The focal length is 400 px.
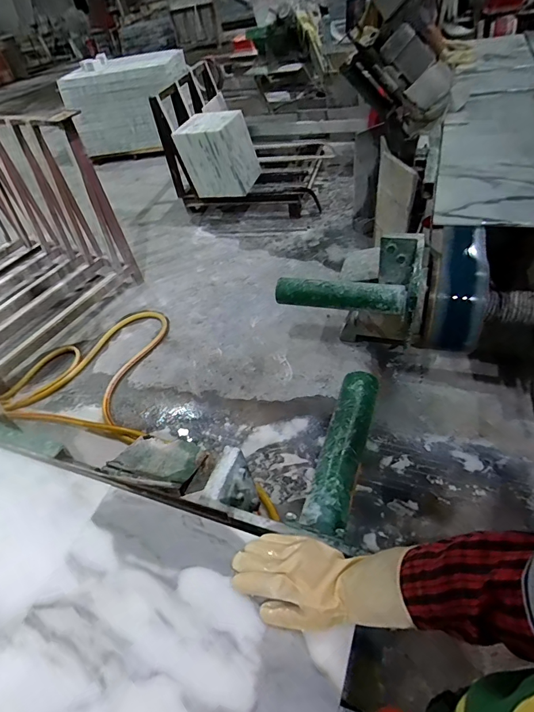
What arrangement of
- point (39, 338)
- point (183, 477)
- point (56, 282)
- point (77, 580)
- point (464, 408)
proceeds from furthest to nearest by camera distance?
point (56, 282), point (39, 338), point (464, 408), point (183, 477), point (77, 580)

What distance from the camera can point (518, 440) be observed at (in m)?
1.49

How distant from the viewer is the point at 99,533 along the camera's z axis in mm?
661

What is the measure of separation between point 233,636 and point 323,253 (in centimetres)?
234.0

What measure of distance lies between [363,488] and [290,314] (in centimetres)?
103.7

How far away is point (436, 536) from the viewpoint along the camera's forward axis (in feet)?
4.30

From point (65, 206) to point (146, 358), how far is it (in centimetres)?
107.3

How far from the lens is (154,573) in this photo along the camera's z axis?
1.980 feet

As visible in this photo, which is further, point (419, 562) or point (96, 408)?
point (96, 408)

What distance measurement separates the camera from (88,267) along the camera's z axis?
2.54 meters

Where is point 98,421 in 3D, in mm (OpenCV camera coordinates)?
(-775, 303, 1833)

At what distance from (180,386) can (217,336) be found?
1.170 ft

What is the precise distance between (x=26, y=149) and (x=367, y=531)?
2.54 meters

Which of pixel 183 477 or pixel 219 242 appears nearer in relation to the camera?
pixel 183 477

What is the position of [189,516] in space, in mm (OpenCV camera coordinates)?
(-129, 268, 665)

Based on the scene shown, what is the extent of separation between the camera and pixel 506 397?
5.375 feet

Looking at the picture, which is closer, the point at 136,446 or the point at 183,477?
the point at 183,477

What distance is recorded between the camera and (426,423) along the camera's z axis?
1.60 meters

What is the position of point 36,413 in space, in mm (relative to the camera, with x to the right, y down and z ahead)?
(-1093, 272, 1888)

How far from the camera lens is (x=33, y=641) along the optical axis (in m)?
0.57

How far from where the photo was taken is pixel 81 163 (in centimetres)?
202.8

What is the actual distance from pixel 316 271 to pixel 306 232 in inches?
21.91

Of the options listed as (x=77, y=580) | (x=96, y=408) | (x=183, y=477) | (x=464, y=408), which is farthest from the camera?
(x=96, y=408)
